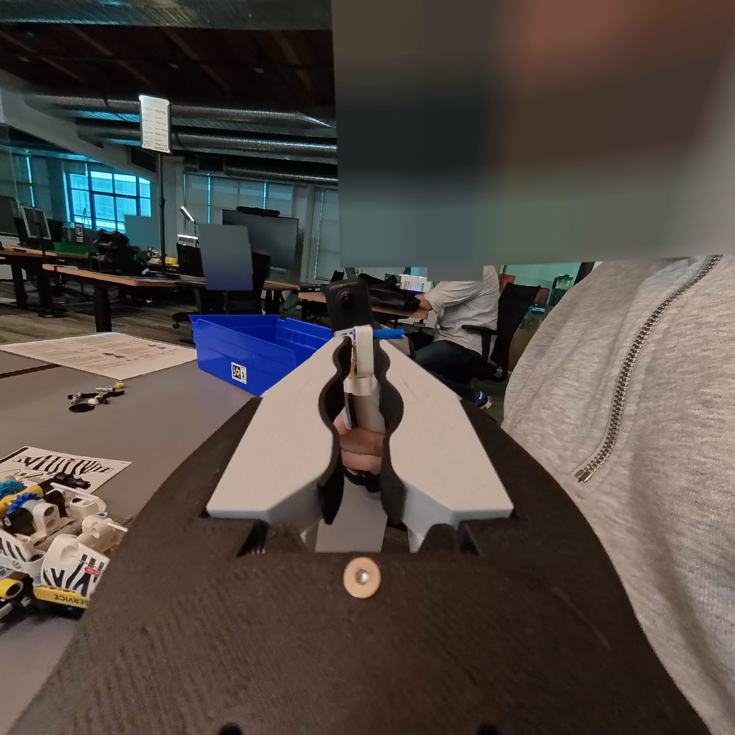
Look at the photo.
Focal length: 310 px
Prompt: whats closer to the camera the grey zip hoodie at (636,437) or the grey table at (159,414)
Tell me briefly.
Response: The grey zip hoodie, it seems.

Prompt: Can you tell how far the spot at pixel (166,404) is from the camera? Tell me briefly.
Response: It's about 17.4 inches away.

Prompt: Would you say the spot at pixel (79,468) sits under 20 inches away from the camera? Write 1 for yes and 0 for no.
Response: 1

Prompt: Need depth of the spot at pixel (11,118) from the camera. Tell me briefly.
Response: Roughly 182.4 inches from the viewpoint.

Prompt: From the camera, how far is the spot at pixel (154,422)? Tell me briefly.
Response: Its depth is about 15.5 inches.

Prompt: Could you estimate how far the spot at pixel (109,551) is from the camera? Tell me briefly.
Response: Somewhere near 7.3 inches.

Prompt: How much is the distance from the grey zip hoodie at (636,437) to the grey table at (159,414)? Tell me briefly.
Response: They're about 19.2 inches apart.

